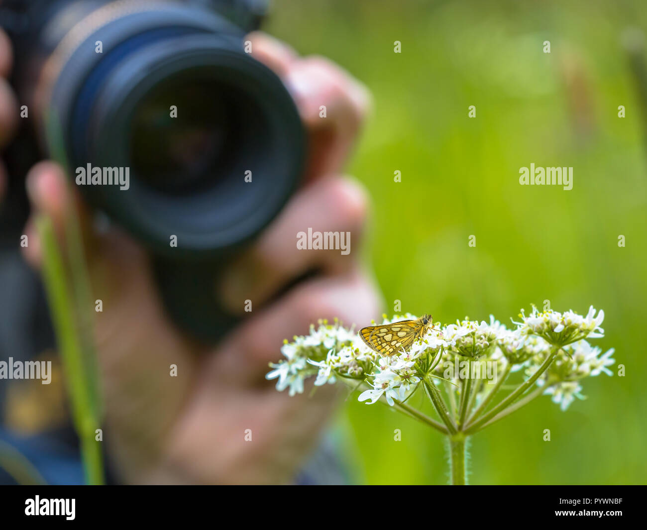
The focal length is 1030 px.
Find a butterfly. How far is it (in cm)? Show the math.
Location: (395, 334)
Edge pixels: (365, 342), (431, 326)
Span in pixels = sqrt((431 - 365)^2 + (342 - 326)^2) = 68 px
Real span ≈ 1.7 cm
Depth = focal length * real span / span in pixels = 1030 * 1.7 / 68 = 25.8 cm
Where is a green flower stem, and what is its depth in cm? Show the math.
Location: (71, 353)
Edge pixels: (42, 217), (98, 482)
Span in pixels = sqrt((98 - 42)^2 + (482 - 217)^2) = 271 px
Real span ≈ 7.8 cm
Depth = focal length * real span / span in pixels = 1030 * 7.8 / 271 = 29.6 cm
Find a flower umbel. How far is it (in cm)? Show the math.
Location: (447, 347)
Edge pixels: (266, 376), (612, 360)
Span in pixels = sqrt((612 - 266)^2 + (376 - 360)^2) = 346 px
Real span ≈ 8.6 cm
Depth = focal length * real span / span in pixels = 1030 * 8.6 / 346 = 25.6 cm
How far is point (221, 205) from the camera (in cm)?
43.5
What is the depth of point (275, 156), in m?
0.436
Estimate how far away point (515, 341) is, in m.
0.259
